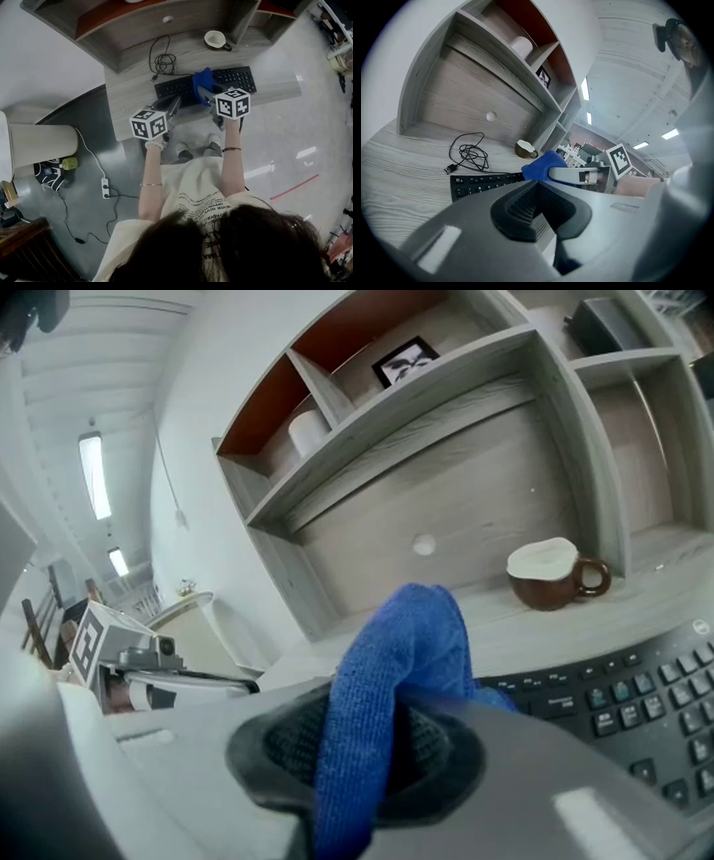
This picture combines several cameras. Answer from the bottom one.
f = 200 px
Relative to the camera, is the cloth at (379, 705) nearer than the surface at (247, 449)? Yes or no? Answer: yes
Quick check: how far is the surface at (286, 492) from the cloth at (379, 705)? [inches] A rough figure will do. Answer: 16 inches
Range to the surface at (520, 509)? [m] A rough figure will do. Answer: 0.28 meters
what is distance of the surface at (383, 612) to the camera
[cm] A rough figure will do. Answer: 10 centimeters
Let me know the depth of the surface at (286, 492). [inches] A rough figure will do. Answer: 15 inches
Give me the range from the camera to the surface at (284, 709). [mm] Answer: 63 millimeters
